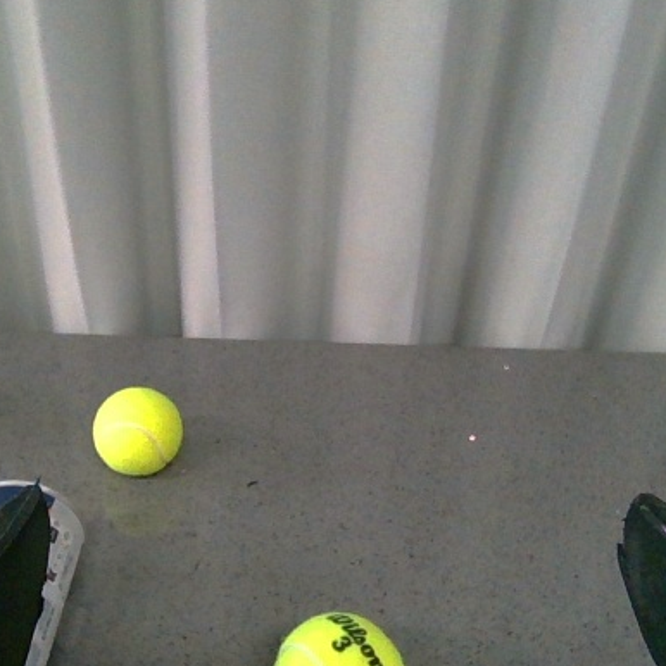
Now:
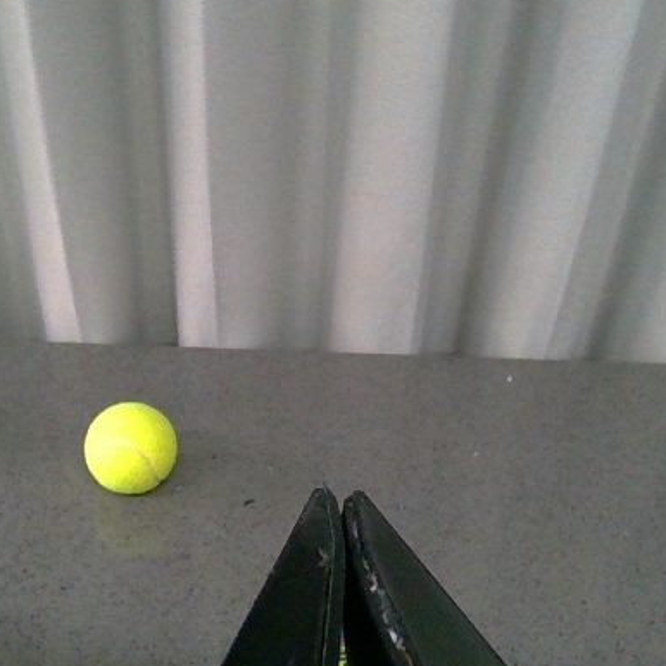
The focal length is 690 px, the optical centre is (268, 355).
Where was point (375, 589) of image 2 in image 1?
on the gripper
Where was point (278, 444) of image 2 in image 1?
[280, 429]
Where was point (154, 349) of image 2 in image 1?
[159, 339]
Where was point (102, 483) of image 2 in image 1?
[110, 466]
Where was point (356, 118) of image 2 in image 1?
[355, 113]
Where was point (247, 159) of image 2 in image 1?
[249, 153]
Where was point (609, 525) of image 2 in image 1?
[602, 505]
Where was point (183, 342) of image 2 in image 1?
[188, 333]
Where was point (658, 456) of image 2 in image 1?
[650, 440]
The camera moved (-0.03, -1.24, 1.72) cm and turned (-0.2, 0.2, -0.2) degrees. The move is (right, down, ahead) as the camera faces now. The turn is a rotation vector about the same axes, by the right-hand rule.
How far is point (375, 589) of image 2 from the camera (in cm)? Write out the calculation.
Same point in image 1: it moves with the camera, so can't triangulate
Depth ≈ 7.7 cm
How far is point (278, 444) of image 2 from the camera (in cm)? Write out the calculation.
Same point in image 1: (280, 429)
Lens distortion: small
Corrected for the turn = (280, 429) rotated by (0.2, -0.2, 0.2) degrees = (277, 427)
Parallax in y = 427 - 444 = -17 px
Pixels from centre = 427 - 355 = 72 px
Depth = (focal length * move down - pixels from centre * move ahead) / parallax = (690 * (-1.24) - 72 * 1.72) / (-17) = (-855.6 - 123.84) / (-17) = -979.44 / (-17) = 57.6 cm
